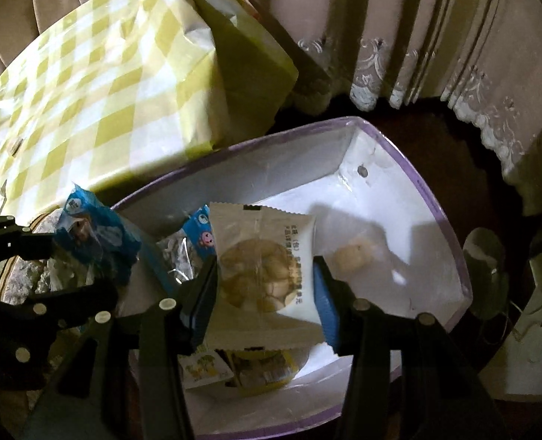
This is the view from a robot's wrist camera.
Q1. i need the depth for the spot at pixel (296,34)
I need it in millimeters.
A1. I'd say 542 mm.

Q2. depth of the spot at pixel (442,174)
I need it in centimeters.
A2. Somewhere near 89.0 cm.

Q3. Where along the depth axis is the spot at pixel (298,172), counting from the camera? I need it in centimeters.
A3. Somewhere near 29.3 cm.

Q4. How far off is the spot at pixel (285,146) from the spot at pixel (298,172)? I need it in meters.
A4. Close to 0.063 m.

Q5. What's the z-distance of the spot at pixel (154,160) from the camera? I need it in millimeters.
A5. About 188 mm.

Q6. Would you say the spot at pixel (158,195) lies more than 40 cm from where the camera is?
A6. no

